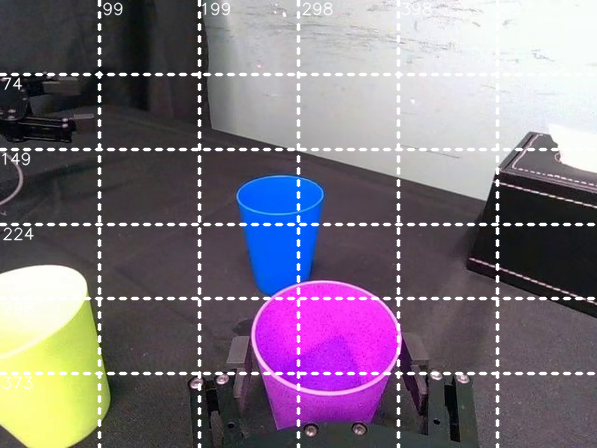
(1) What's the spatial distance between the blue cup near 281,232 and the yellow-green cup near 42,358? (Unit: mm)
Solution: 146 mm
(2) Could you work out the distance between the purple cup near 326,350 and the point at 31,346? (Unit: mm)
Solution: 135 mm
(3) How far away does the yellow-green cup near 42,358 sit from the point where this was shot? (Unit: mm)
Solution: 152 mm
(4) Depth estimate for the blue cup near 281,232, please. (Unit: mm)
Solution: 251 mm
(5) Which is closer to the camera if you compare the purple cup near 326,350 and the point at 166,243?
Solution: The purple cup near 326,350
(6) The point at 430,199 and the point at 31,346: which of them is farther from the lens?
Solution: The point at 430,199
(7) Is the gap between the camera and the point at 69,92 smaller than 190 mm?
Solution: No
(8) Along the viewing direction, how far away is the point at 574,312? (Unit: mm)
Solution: 279 mm
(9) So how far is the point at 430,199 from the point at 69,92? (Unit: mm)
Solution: 435 mm
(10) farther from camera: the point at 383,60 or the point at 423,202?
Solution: The point at 383,60
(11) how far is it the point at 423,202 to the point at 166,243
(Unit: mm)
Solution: 287 mm
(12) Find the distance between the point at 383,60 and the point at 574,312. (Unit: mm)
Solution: 568 mm
